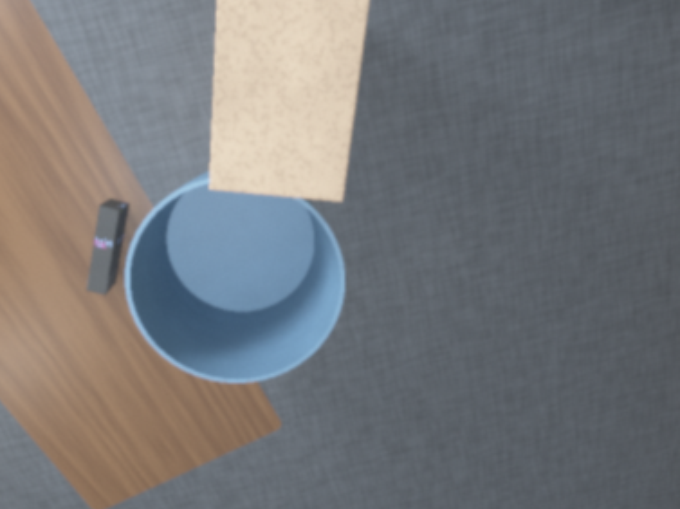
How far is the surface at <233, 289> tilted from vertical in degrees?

90°

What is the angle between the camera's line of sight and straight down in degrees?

18°

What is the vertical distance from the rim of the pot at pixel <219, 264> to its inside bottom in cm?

14 cm

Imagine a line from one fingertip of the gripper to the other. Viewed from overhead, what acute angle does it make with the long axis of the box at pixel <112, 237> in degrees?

76°

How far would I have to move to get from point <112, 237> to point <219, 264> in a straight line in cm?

11 cm

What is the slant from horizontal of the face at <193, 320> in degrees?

88°

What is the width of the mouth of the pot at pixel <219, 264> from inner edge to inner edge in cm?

16 cm

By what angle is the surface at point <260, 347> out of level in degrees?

88°

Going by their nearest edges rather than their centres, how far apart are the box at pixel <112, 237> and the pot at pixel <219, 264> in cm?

4 cm

